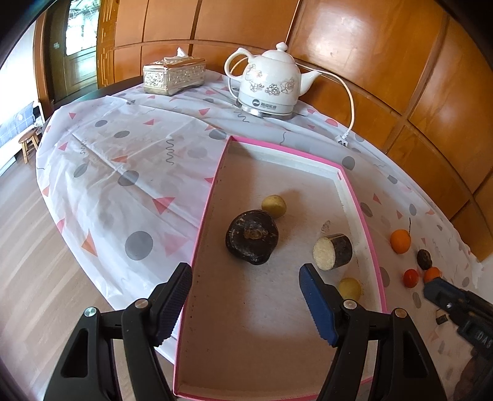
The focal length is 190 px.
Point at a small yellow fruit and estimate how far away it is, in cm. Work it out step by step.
Location: (273, 206)
Endpoints: (265, 198), (284, 213)
Apparent span = √((284 - 265)² + (213 - 198)²) = 24 px
True span ≈ 2.7 cm
Distance = focal length × true span / apparent span = 190 × 2.7 / 24 = 21.4 cm
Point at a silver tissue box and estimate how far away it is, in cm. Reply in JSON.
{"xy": [174, 75], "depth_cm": 37.9}
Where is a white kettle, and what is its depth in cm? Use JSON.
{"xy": [271, 89], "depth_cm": 34.6}
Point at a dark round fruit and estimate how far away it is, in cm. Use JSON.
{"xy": [252, 237], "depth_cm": 16.3}
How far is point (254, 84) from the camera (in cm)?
35.1
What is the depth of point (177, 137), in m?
0.284
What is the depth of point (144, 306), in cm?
6.7
